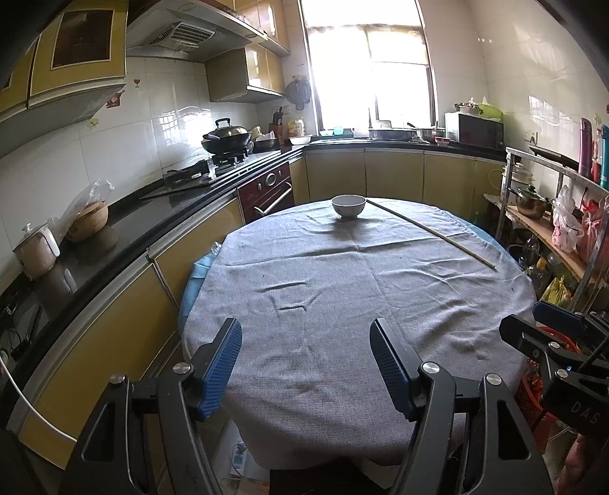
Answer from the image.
Comparing how far the spot at (409, 325) and the plain grey cloth at (343, 305) are from the camera, the nearer is the spot at (409, 325).
Measured point to point, the plain grey cloth at (343, 305) and the spot at (352, 176) are 132.8cm apart.
In this image, the depth of the white bowl at (348, 206) is roughly 69.4cm.
